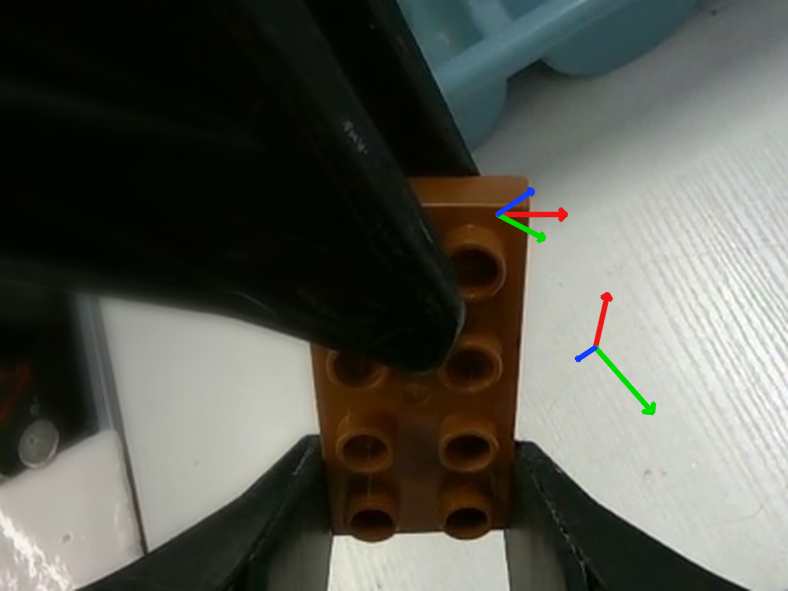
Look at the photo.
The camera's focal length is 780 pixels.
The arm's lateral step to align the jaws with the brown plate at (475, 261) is 0.8 centimeters to the right.
